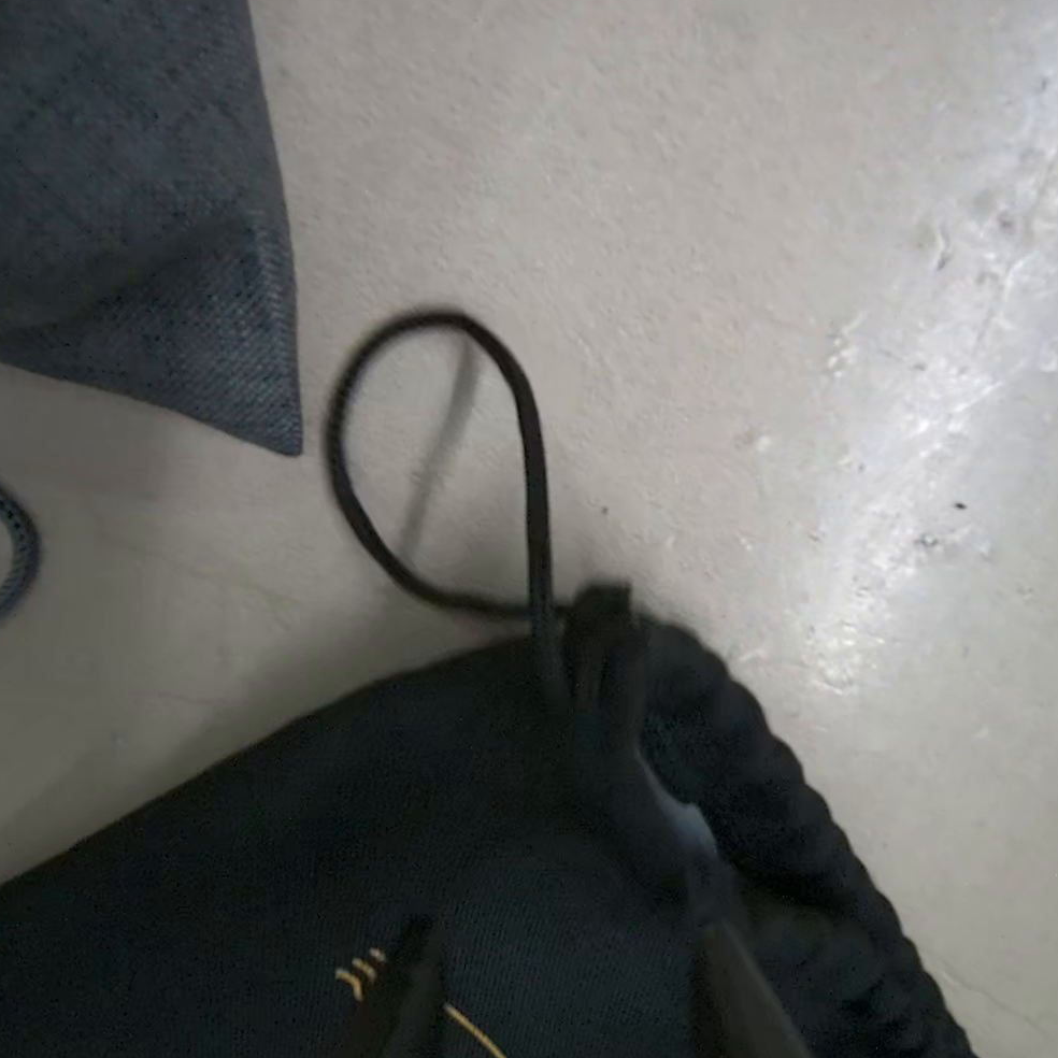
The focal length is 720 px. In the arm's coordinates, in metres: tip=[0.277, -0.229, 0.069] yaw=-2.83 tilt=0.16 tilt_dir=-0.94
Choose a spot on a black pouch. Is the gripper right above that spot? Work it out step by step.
Black pouch: pixel (75, 1049)
Going straight down, the gripper lands at: (589, 726)
Offset right in the image ~ -0.114 m
Offset up in the image ~ -0.070 m
Image right, in the arm's axes = (cos(yaw), sin(yaw)) = (cos(-2.83), sin(-2.83)) = (-0.952, -0.307)
Image up, in the arm's axes = (-sin(yaw), cos(yaw)) = (0.307, -0.952)
Move = offset right * image right + offset up * image up = -0.114 * (-0.952, -0.307) + (-0.070) * (0.307, -0.952) = (0.087, 0.102) m
Goal = tip + move = (0.277, -0.229) + (0.087, 0.102) = (0.364, -0.127) m
Distance to move = sqrt(0.087**2 + 0.102**2) = 0.134 m
Lined up (within 0.02 m)? 0.134 >= 0.02, so no
